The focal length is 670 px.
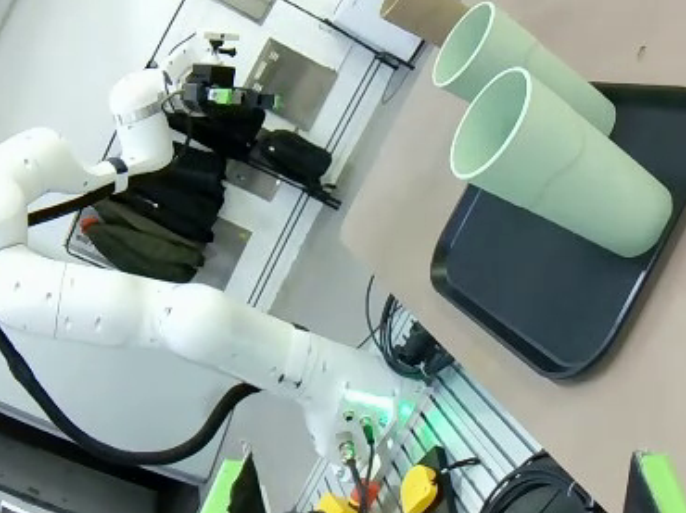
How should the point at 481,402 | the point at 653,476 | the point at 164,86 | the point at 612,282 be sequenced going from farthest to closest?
the point at 164,86 → the point at 481,402 → the point at 612,282 → the point at 653,476

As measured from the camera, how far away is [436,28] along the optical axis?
2.911 feet

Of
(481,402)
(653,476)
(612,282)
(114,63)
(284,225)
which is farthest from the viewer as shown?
(284,225)

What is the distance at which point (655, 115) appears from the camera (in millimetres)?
528

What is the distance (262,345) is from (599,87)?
58.0 cm

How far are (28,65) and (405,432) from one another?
12.673 ft

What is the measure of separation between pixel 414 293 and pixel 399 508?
32.8cm

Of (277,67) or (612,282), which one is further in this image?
(277,67)

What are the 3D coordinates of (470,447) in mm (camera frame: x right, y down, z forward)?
(158, 242, 819)

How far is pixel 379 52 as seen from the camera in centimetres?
424.4

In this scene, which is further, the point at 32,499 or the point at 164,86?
the point at 32,499

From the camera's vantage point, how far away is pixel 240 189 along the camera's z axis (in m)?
4.360

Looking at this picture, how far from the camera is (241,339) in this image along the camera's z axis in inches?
36.60

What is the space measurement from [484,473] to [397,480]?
20.6cm

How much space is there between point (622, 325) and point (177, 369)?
4.238m

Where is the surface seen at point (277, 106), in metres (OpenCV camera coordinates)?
(-0.438, -0.968, 4.283)

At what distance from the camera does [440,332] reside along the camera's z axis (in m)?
0.717

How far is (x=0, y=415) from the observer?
474.4 centimetres

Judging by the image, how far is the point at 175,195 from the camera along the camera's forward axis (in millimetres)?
3932

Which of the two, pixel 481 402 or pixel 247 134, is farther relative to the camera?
pixel 247 134

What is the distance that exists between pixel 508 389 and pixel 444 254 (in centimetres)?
23.4

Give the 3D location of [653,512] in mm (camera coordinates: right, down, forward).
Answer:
(61, 51, 117)

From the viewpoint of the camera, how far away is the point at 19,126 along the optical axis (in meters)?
3.928
